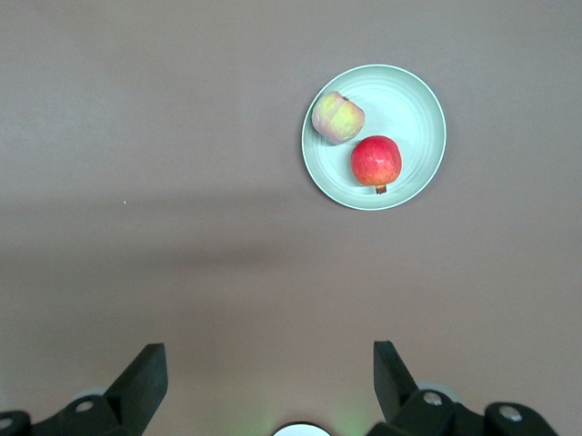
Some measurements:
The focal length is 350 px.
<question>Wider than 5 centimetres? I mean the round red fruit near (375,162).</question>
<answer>yes</answer>
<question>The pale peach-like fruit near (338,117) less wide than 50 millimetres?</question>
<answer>no</answer>
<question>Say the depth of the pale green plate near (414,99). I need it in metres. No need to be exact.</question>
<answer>0.54 metres</answer>
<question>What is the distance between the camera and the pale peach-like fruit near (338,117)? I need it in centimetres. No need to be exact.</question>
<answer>51 centimetres</answer>
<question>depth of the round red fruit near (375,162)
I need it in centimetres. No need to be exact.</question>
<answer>51 centimetres</answer>
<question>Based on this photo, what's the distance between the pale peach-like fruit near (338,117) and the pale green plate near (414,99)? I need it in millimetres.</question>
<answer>133 millimetres</answer>
